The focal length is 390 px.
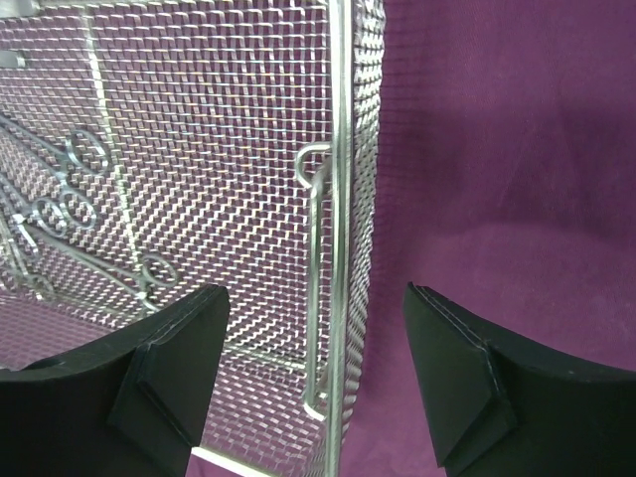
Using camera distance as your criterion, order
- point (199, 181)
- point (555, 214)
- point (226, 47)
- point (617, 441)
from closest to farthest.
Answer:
point (617, 441)
point (555, 214)
point (226, 47)
point (199, 181)

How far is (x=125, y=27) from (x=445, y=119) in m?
0.171

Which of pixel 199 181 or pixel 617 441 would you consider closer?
pixel 617 441

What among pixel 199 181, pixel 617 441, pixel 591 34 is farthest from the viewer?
pixel 199 181

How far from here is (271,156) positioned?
20.3 cm

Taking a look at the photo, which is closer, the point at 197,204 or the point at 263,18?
the point at 263,18

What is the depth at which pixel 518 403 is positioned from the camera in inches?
2.61

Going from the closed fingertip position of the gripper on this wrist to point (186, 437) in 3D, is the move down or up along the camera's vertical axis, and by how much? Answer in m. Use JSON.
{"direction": "down", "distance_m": 0.035}

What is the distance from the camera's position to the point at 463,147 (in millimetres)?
167

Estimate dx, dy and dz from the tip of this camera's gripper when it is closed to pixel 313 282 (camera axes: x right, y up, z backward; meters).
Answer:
(0.002, -0.007, -0.074)

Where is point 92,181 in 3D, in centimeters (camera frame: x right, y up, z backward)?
(-14.9, 3.7, -25.9)

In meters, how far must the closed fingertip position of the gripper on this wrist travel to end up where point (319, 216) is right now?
0.064

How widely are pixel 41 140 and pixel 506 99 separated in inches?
11.15

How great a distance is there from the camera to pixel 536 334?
18.9 centimetres

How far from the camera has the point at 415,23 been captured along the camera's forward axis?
15.5 cm

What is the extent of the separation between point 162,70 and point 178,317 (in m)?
0.157

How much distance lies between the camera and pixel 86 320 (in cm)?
32.8

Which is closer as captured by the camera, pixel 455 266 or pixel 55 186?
pixel 455 266

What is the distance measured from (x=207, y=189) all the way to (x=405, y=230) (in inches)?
4.54

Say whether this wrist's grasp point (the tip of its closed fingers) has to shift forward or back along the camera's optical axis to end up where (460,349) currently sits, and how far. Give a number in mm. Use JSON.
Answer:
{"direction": "back", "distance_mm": 57}

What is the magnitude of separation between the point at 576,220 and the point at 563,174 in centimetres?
2.1

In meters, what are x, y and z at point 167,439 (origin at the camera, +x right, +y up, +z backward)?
(-0.035, -0.048, -0.092)

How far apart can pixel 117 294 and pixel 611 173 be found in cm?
31.4

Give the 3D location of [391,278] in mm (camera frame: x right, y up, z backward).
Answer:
(40, -22, -206)

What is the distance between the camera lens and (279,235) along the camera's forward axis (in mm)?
222

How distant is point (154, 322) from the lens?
0.326 ft

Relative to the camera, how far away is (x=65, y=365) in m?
0.069
